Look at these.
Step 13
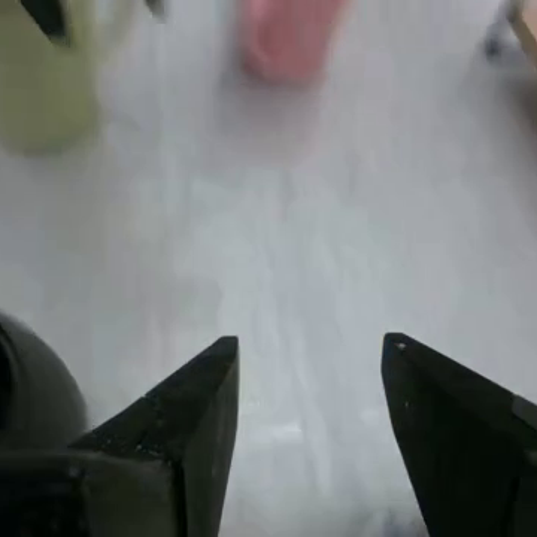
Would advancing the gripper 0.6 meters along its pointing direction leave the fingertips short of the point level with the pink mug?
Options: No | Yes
No
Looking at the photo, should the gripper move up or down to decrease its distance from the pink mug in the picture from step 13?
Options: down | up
up
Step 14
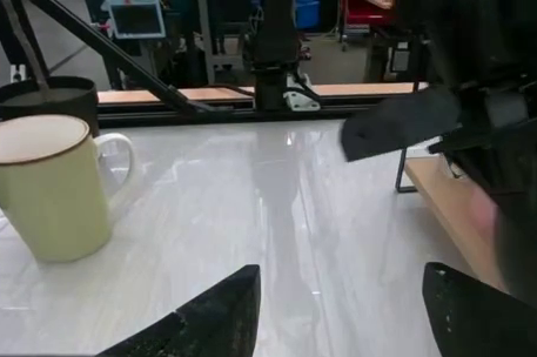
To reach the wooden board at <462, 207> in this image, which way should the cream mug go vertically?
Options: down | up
down
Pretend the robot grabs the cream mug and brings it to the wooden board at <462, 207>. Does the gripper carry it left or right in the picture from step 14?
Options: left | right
right
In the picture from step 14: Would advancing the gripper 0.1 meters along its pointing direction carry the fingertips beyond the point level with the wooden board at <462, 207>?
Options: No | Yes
No
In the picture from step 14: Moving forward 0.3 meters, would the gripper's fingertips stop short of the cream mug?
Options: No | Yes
No
